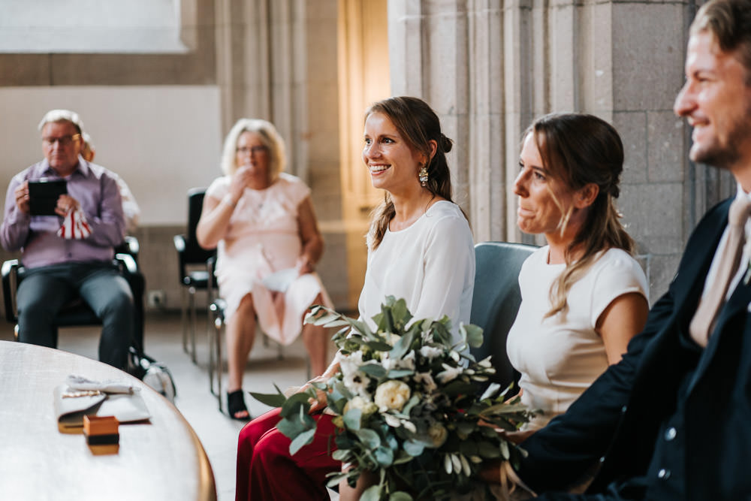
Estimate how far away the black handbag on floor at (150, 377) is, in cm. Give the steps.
Edge pixels: (129, 356), (176, 390)
Actual size ≈ 27.9 cm
Size in the image = √((176 − 129)² + (390 − 356)²) = 58 px
Focal length ≈ 900 px
Depth = focal length × actual size / size in the image = 900 × 27.9 / 58 = 432.9 cm
